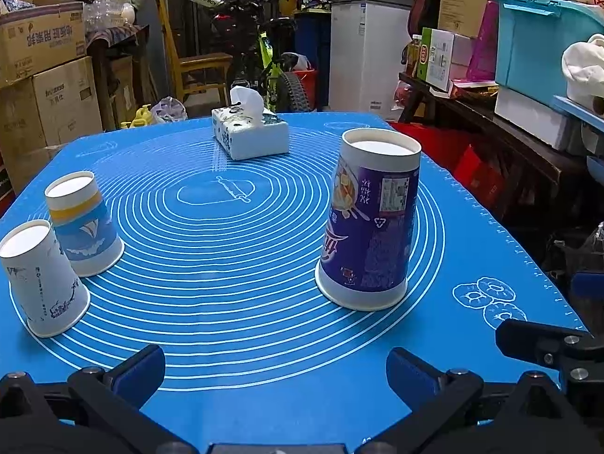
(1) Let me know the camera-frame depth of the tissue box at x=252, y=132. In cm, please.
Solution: 46.6
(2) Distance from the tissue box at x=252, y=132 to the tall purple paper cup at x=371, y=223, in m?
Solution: 0.305
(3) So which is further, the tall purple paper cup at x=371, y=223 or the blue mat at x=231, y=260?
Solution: blue mat
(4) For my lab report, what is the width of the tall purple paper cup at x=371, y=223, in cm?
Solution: 6.0
